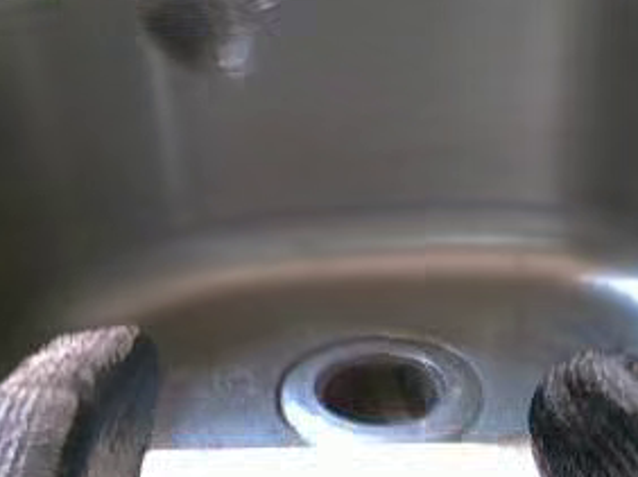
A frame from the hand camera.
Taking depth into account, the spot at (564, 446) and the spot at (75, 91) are 475 mm apart.
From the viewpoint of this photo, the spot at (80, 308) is 535 mm away.
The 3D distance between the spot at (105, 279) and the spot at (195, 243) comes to 65 mm.
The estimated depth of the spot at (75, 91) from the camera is 526 mm.
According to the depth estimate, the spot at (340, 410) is 487 mm from the camera.
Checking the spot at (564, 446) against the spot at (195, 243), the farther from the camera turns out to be the spot at (195, 243).
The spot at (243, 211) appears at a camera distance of 598 mm.
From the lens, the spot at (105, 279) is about 552 mm away.
